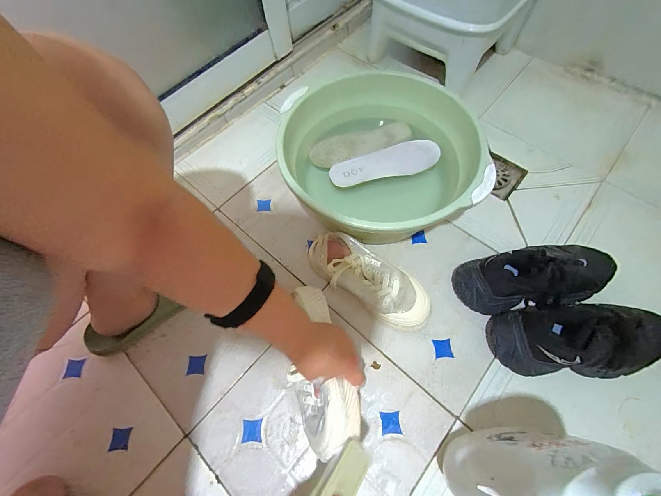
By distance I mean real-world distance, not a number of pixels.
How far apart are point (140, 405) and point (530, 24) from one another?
4.171ft

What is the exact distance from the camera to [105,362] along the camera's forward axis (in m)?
0.49

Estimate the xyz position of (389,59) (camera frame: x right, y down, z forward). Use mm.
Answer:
(165, -530, 790)

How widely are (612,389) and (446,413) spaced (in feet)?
0.88

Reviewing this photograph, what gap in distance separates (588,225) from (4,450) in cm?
108.7

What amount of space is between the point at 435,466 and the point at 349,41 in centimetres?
105.1

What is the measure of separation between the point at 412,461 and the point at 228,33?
94.8cm

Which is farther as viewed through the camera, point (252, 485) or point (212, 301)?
point (252, 485)

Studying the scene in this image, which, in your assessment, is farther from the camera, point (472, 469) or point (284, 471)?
point (284, 471)

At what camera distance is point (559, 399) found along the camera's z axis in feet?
1.50

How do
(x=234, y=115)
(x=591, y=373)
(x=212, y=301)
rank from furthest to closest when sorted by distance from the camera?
1. (x=234, y=115)
2. (x=591, y=373)
3. (x=212, y=301)

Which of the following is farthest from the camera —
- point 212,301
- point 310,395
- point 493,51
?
point 493,51

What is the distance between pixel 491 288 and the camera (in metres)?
0.46

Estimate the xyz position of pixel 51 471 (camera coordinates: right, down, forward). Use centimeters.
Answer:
(-42.0, 33.6, 41.9)

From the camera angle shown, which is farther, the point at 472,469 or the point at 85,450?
the point at 85,450

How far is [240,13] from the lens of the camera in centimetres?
64.5

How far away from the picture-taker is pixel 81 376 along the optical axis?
0.48 metres

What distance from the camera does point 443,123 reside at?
57.4 centimetres

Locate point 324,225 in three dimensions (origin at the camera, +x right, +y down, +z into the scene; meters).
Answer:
(-0.012, -0.046, 0.576)

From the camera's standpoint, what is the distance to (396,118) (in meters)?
0.62

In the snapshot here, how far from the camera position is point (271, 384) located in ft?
1.53

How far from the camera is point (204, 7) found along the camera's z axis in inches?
24.98

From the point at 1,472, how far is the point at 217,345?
33.6 centimetres
